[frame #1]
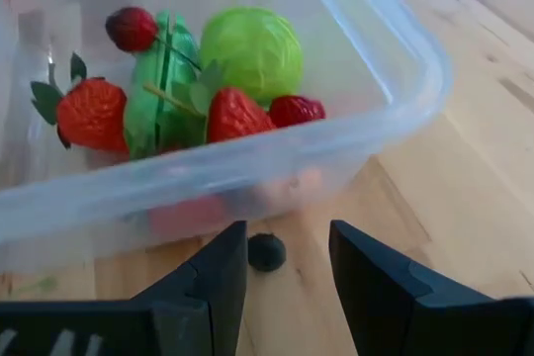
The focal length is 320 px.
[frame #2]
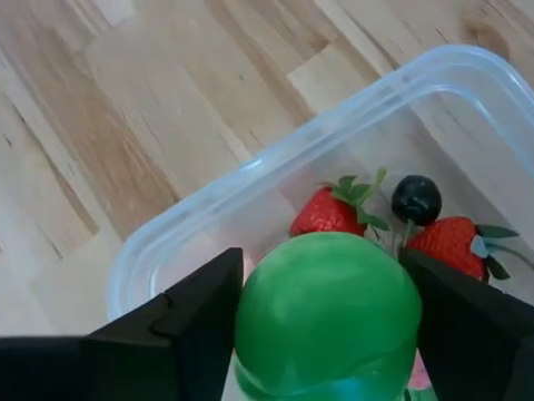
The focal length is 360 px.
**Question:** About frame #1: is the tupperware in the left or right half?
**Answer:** left

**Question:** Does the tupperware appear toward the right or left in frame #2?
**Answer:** right

